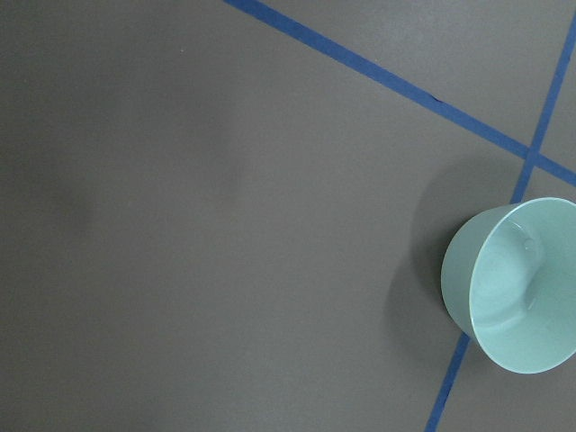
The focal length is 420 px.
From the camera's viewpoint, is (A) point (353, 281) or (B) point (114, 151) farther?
(A) point (353, 281)

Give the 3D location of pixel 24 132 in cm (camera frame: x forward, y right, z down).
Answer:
(22.5, -14.2, -4.6)

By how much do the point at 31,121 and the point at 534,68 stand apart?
1.114 ft

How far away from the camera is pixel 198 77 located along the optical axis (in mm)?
247

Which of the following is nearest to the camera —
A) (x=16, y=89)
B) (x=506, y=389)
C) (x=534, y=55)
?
(x=16, y=89)

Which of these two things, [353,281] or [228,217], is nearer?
[228,217]

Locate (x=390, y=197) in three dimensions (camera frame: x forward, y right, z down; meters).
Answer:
(0.289, 0.071, -0.014)

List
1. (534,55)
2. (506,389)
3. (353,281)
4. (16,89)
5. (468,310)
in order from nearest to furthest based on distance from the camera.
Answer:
(16,89) < (468,310) < (353,281) < (534,55) < (506,389)

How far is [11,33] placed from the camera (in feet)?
0.72

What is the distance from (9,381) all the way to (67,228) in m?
0.09

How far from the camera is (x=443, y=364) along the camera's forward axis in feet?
1.03

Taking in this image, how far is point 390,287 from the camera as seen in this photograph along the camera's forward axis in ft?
0.97

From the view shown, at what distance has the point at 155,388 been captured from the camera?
10.14 inches

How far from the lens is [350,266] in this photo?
0.29 metres

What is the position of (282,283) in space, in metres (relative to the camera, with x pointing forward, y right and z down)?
(0.274, -0.004, 0.043)

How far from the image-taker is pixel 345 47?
0.27 meters

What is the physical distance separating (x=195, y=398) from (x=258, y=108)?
18.7cm

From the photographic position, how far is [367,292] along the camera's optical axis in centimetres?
29.2

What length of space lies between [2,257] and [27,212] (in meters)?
0.03

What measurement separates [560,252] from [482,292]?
0.216 ft

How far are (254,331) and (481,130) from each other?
0.22 meters

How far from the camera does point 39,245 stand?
23.2 cm

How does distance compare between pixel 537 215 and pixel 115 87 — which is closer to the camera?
pixel 115 87
